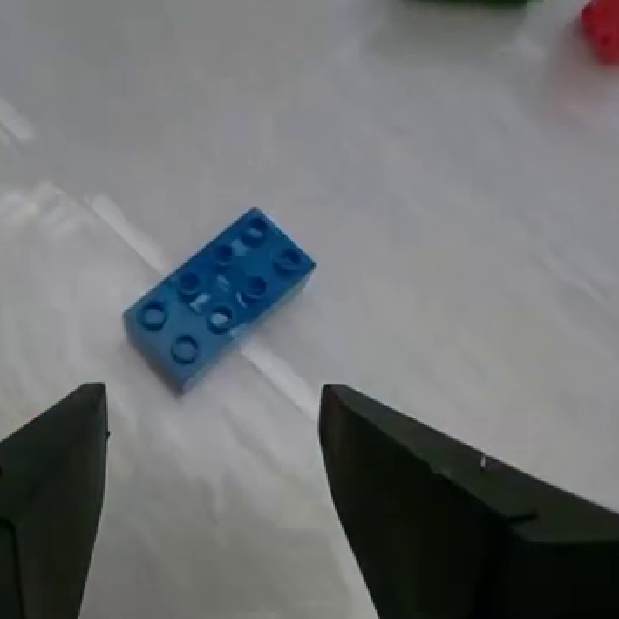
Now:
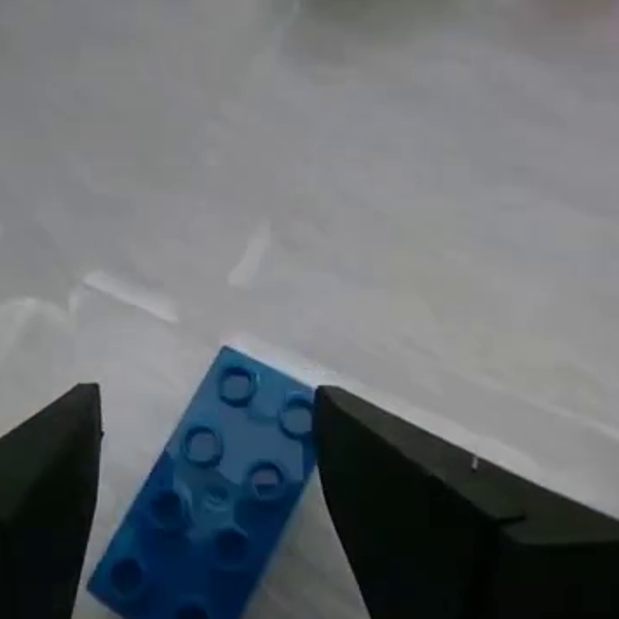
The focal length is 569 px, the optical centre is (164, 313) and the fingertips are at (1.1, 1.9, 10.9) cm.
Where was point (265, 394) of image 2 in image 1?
[272, 243]
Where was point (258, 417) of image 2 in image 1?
[263, 254]
